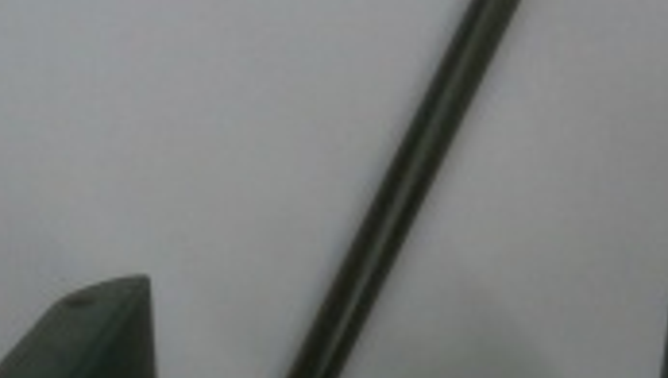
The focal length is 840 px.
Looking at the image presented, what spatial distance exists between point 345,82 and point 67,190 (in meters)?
0.049

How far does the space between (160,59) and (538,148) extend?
0.065m

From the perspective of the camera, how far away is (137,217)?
0.136 metres

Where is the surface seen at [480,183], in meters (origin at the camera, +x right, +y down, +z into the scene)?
(0.024, -0.001, 0.140)

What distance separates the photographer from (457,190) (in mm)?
139

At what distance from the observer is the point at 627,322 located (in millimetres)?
135

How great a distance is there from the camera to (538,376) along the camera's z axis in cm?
13.3

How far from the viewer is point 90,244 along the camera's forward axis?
0.135 m

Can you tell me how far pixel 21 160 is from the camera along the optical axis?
138 mm

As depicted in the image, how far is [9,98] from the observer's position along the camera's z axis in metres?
0.140

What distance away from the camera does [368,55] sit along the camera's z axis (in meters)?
0.144

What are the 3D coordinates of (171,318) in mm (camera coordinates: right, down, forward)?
(-26, 21, 133)

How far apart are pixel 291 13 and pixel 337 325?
5.3 cm

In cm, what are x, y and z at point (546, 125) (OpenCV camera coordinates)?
(3.5, -1.0, 14.2)

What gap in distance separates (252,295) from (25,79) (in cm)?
5.2

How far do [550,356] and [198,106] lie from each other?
0.232 ft

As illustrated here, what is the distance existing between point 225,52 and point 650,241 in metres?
0.077

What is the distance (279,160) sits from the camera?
13.9 cm
